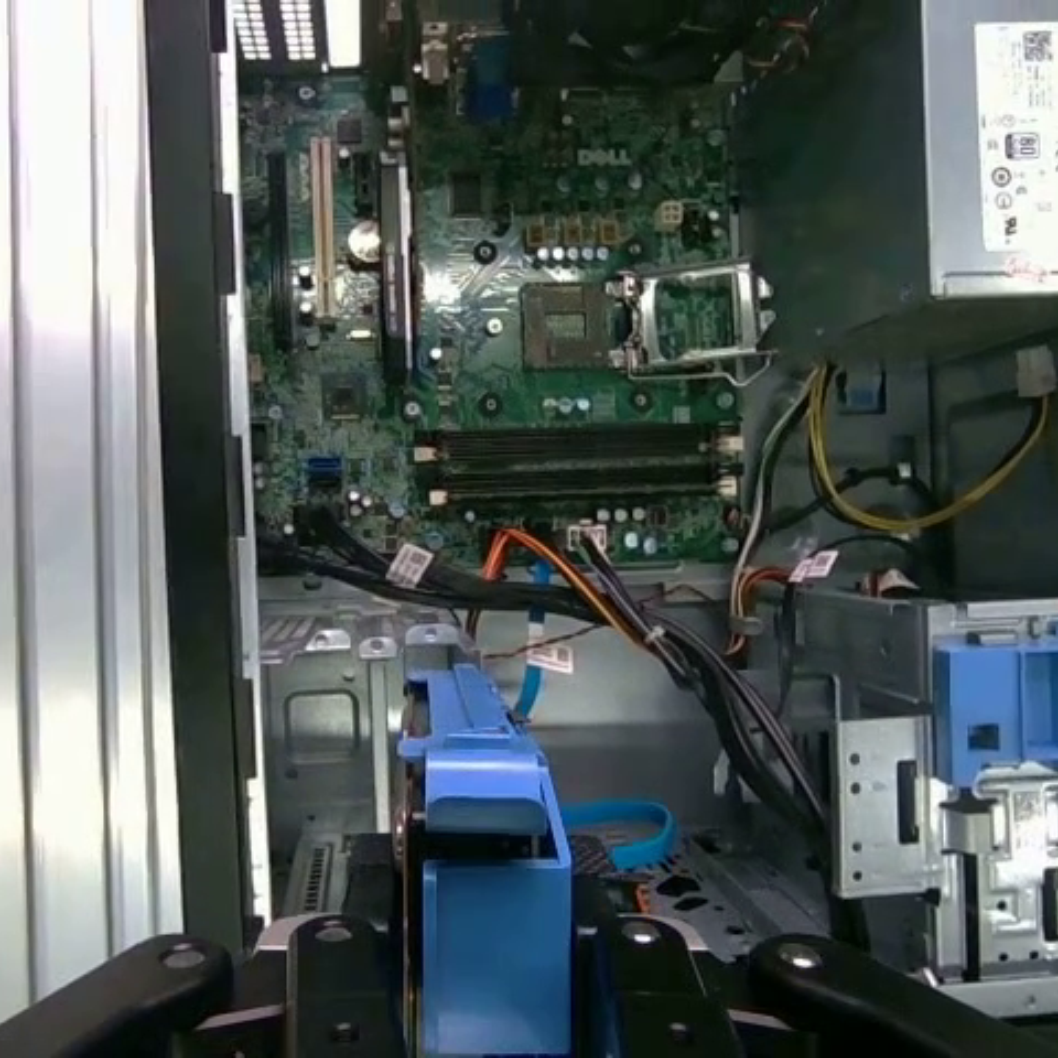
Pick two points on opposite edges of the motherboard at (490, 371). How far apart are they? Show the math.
Physical size ≈ 22.0 cm
Edges: (490, 91), (490, 538)
Size in the image = 538 - 91 = 447 px
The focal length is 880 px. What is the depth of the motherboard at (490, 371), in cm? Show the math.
Depth = focal length * physical size / size in the image = 880 * 22.0 / 447 = 43.3 cm
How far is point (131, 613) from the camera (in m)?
0.444
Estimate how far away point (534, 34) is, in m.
0.351
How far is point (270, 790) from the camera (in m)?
0.446
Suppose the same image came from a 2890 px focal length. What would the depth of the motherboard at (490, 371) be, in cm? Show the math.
Depth = focal length * physical size / size in the image = 2890 * 22.0 / 447 = 142.2 cm
